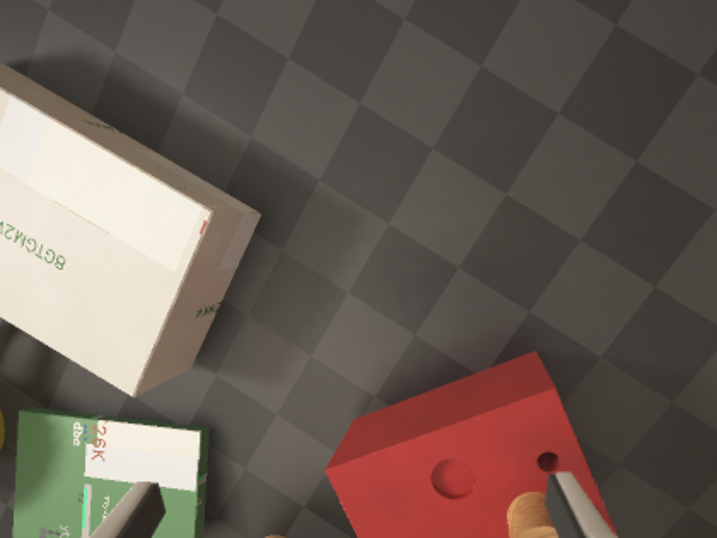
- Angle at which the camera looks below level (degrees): 76
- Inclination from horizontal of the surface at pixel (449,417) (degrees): 89
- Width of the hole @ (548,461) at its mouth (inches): 0.3
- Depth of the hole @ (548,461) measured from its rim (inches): 0.5
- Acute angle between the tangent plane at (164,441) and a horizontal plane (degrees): 10
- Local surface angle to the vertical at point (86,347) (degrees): 90
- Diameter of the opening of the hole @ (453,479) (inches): 0.7
